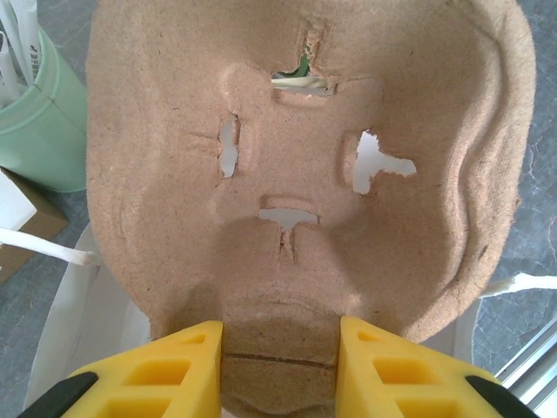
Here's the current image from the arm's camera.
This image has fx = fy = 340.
Looking through the camera, the spot at (521, 52) is about 7.7 cm away.
Looking through the camera, the spot at (318, 177) is about 11.4 cm away.
Looking through the camera, the spot at (487, 310) is about 38.6 cm away.
Looking through the camera, the spot at (520, 380) is about 36.9 cm away.
